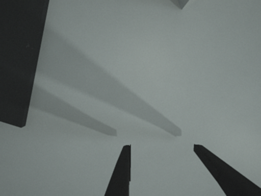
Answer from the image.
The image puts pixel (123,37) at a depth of 8.9 cm.
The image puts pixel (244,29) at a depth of 8.6 cm.
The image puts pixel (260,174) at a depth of 10.6 cm.
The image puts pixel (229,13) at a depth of 8.5 cm.
